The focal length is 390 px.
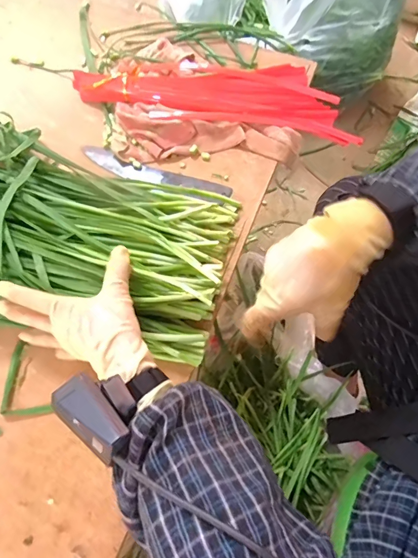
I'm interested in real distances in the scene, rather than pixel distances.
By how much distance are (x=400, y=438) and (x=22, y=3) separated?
2.770ft

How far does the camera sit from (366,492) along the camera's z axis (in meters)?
0.41

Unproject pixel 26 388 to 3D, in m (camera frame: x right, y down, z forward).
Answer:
(-0.209, 0.125, 0.452)

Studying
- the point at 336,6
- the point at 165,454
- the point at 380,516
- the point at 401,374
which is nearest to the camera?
the point at 165,454

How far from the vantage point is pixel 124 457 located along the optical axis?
281 millimetres

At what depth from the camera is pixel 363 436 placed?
0.44 m

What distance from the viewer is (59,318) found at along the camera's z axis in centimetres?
38.3

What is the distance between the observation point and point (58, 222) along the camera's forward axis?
437 mm

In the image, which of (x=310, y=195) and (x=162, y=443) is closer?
(x=162, y=443)

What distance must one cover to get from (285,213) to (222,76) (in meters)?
0.45

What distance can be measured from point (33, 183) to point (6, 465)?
326mm

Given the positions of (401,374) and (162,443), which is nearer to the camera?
(162,443)

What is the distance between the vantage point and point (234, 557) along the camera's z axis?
0.24m

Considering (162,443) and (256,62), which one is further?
(256,62)

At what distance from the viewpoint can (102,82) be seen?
55.6cm

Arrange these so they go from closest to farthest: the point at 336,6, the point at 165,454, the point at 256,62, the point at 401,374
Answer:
the point at 165,454 < the point at 401,374 < the point at 256,62 < the point at 336,6

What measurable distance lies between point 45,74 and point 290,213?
23.16 inches

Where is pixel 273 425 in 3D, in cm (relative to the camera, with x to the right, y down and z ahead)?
(11.2, 25.4, 67.8)

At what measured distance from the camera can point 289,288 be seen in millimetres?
324

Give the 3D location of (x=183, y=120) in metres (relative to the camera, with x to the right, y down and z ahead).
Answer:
(-0.035, -0.220, 0.534)

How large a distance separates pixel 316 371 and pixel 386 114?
0.72 m

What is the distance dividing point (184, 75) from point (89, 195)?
0.24 meters

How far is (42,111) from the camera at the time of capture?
577mm
